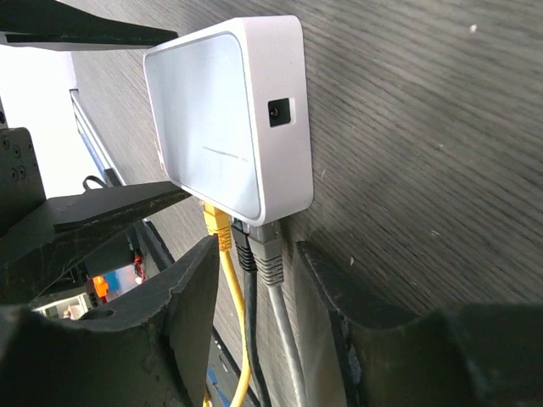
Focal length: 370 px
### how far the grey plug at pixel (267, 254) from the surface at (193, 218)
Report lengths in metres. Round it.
0.12m

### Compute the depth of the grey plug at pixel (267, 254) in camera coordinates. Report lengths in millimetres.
152mm

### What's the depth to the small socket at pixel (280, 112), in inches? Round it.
5in

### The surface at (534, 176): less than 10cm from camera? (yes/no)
Yes

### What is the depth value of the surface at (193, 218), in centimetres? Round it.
26cm

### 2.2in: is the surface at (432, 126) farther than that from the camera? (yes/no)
Yes

